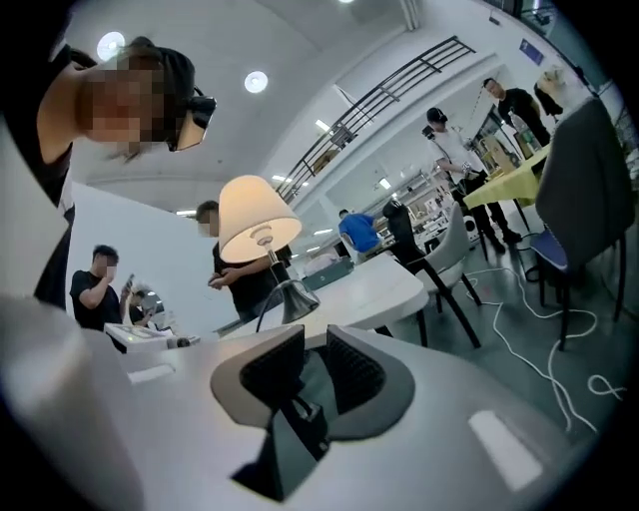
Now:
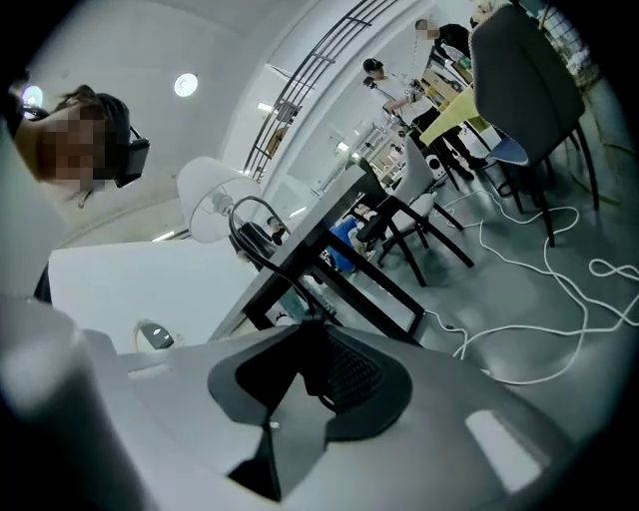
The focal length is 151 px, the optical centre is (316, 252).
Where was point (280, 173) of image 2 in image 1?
[318, 191]
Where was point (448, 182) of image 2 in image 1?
[479, 247]
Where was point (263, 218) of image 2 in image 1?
hidden
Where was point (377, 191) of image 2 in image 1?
[409, 242]
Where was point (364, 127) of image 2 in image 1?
[411, 171]
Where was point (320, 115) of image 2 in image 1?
[372, 148]
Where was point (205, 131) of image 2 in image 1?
[261, 130]
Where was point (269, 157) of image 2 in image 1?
[312, 173]
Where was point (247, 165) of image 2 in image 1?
[290, 173]
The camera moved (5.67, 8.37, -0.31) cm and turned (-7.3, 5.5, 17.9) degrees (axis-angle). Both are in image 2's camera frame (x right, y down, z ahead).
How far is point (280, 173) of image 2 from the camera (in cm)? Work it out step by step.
In image 1: (318, 191)
Lens distortion: too large to triangulate
Estimated depth ≈ 316.4 cm
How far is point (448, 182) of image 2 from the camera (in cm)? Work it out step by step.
In image 1: (479, 247)
Lens distortion: too large to triangulate
Estimated depth ≈ 153.8 cm
